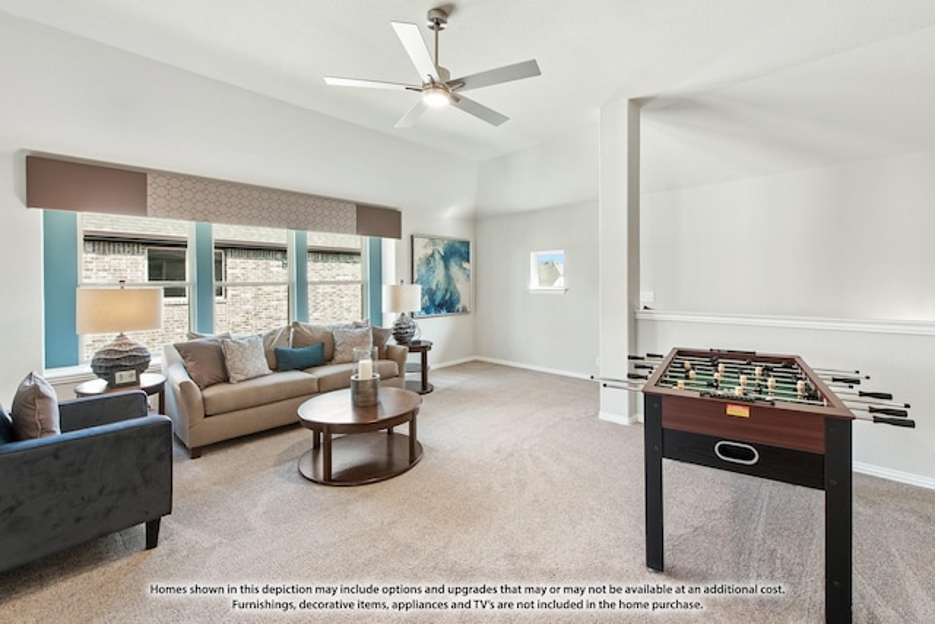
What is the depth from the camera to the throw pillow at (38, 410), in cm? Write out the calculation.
Edges: (34, 372), (34, 439)
Physical size parallel to the image plane ≈ 29.6 cm
Apparent size = 439 - 372 = 67 px
Focal length ≈ 420 px
Distance from the camera = focal length * physical size / apparent size = 420 * 29.6 / 67 = 185.6 cm
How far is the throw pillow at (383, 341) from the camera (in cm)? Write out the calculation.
Edges: (381, 327), (381, 359)
Physical size parallel to the image plane ≈ 35.8 cm
Apparent size = 359 - 327 = 32 px
Distance from the camera = focal length * physical size / apparent size = 420 * 35.8 / 32 = 469.9 cm
